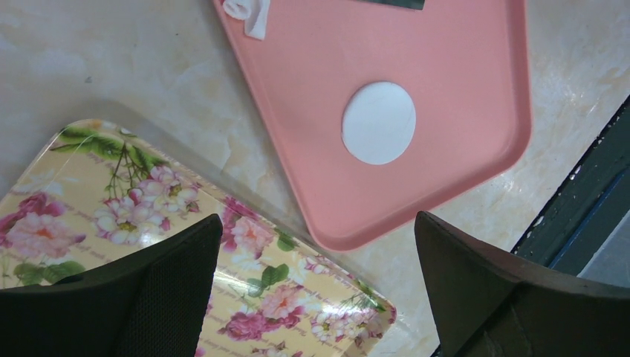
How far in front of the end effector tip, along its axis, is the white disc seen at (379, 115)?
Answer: 114 mm
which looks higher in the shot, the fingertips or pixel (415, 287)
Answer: the fingertips
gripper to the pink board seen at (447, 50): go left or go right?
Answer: right
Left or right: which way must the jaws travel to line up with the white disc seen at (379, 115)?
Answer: right
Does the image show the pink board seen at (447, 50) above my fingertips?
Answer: yes
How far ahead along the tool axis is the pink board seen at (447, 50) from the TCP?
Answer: 155 mm
